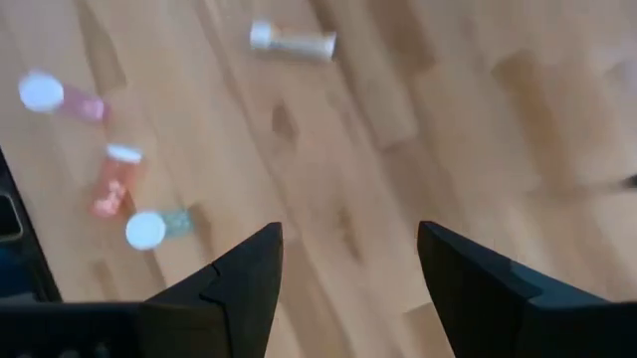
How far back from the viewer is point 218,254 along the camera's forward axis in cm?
28.9

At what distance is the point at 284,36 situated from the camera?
0.962 feet

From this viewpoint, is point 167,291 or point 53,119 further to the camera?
point 53,119

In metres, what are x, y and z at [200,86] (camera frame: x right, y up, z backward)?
(-0.113, 0.085, -0.293)

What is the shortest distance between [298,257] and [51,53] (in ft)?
0.973

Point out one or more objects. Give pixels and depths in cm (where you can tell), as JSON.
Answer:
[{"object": "white-capped clear bottle", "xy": [292, 44]}, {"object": "orange-pink bottle", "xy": [112, 179], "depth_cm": 28.4}, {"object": "pink bottle", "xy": [60, 97], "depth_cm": 23.6}, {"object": "blue-green bottle", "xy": [154, 228], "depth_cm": 23.3}]

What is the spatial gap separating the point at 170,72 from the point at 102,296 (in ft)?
0.702

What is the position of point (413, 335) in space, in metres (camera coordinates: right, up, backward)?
(0.080, -0.140, -0.287)

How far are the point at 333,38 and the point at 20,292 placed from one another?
366 mm

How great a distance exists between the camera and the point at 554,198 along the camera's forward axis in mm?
290

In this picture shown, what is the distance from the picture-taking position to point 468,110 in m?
0.291

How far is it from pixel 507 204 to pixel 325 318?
19.3cm

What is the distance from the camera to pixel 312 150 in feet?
0.954

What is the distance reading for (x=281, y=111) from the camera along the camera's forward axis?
292mm

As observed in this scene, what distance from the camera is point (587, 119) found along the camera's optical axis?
0.291 metres

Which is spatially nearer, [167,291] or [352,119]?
[167,291]

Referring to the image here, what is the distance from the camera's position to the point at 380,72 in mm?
292
